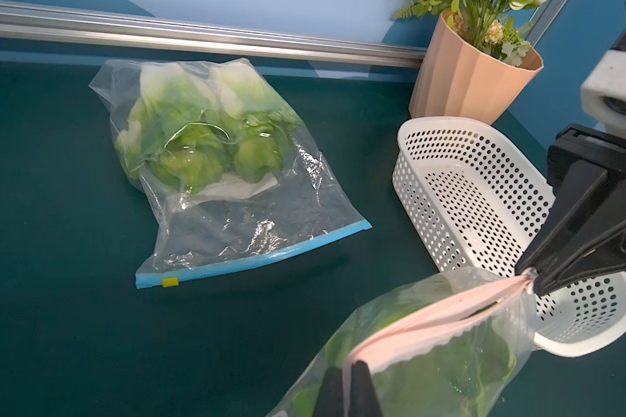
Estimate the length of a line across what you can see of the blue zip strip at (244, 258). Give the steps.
Physical size ≈ 22.5 cm
Endpoints: (136, 284), (355, 233)
Size in pixels = √((355 − 136)² + (284 − 233)²) = 225 px
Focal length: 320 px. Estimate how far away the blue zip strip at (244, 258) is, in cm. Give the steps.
Depth = focal length × physical size / size in pixels = 320 × 22.5 / 225 = 32.0 cm
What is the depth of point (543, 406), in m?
0.371
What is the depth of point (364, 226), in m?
0.393
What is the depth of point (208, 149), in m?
0.353
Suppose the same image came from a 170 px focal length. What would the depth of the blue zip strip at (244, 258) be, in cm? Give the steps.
Depth = focal length × physical size / size in pixels = 170 × 22.5 / 225 = 17.0 cm
